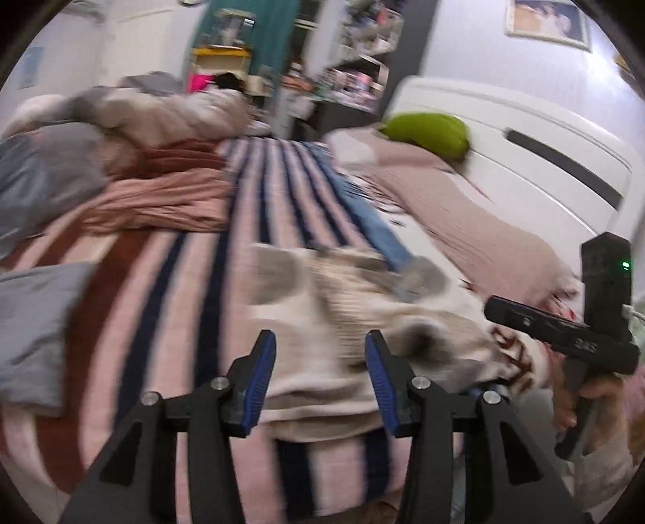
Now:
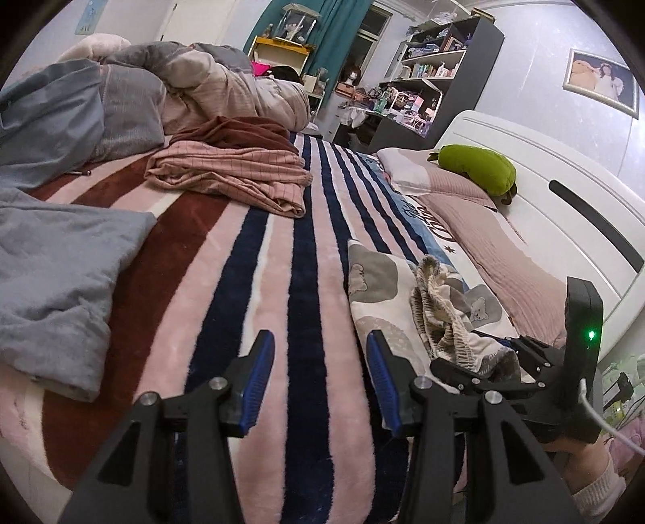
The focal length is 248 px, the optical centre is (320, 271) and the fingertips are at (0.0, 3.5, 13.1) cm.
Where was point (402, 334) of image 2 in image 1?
[291, 332]
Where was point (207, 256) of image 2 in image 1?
[128, 288]
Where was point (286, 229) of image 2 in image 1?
[204, 246]
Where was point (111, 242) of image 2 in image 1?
[58, 295]
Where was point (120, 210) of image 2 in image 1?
[66, 264]
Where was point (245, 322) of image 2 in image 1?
[156, 340]
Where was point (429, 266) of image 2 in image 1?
[329, 254]
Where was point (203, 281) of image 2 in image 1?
[127, 311]
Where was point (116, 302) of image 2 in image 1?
[70, 340]
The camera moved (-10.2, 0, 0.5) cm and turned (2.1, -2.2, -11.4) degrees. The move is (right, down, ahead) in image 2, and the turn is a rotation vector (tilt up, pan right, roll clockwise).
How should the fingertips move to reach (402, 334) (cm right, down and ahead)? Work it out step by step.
In image 1: (291, 332)
Lens distortion: small
Without the rotation = (291, 332) rotated by (-2.1, 2.2, 11.4) degrees = (288, 335)
Disparity in x = 288 - 402 = -114 px
Pixels from centre = 288 - 320 = -32 px
Depth = (focal length × move right - pixels from centre × move ahead) / disparity = (248 × (-10.2) - (-32) × 0.5) / (-114) = (-2529.6 - (-16)) / (-114) = -2513.6 / (-114) = 22.0 cm
Right of the camera ≈ 7.7 cm
Down from the camera ≈ 6.0 cm
Offset = (right, down, depth) - fingertips = (7.7, 6.0, 22.0) - (0.0, 3.5, 13.1) = (7.7, 2.5, 8.9) cm
If I closed now, would that point be between the fingertips? no
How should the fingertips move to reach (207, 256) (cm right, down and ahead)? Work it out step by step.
In image 1: (128, 288)
Lens distortion: too large to triangulate
Estimated depth ≈ 23.8 cm
Right of the camera ≈ -11.8 cm
Down from the camera ≈ -1.6 cm
Offset = (right, down, depth) - fingertips = (-11.8, -1.6, 23.8) - (0.0, 3.5, 13.1) = (-11.8, -5.1, 10.7) cm
If I closed now, would that point be between the fingertips? no
